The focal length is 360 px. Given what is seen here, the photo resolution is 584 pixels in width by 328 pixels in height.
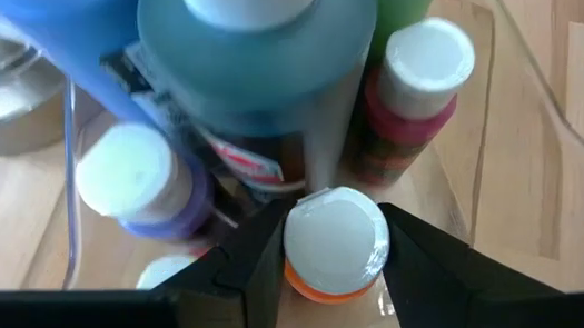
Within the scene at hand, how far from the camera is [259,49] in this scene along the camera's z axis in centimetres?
6.5

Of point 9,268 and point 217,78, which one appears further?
point 9,268

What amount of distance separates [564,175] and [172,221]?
20.8cm

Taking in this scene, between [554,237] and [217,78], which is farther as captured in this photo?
[554,237]

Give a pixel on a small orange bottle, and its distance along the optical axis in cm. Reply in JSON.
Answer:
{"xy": [336, 245], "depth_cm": 9.0}

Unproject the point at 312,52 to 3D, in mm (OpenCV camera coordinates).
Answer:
(4, -21, 66)

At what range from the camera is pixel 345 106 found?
0.279ft

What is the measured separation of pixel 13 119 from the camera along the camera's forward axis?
0.190 metres

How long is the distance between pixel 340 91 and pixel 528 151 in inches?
7.05

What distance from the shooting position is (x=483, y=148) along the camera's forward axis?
204 millimetres

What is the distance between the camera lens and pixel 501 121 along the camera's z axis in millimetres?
209

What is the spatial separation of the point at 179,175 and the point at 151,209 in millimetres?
12

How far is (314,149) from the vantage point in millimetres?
93

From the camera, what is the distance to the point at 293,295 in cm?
18.6

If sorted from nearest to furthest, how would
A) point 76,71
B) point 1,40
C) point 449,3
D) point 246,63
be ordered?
point 246,63
point 76,71
point 1,40
point 449,3

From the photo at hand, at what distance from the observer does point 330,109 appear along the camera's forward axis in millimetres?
78

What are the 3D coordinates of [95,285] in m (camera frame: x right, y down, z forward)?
(-0.104, 0.064, 0.192)
